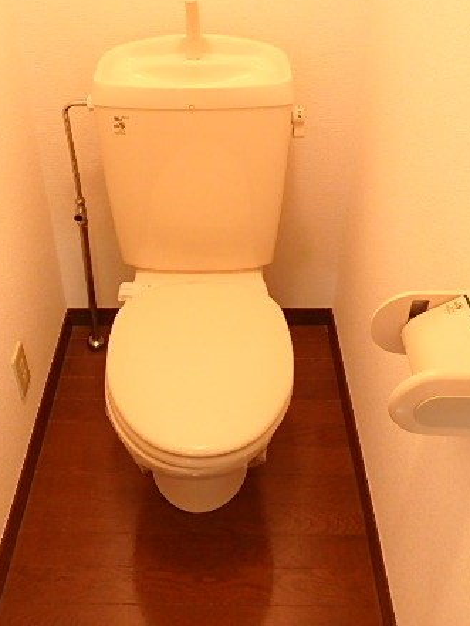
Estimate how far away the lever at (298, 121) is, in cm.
133.5
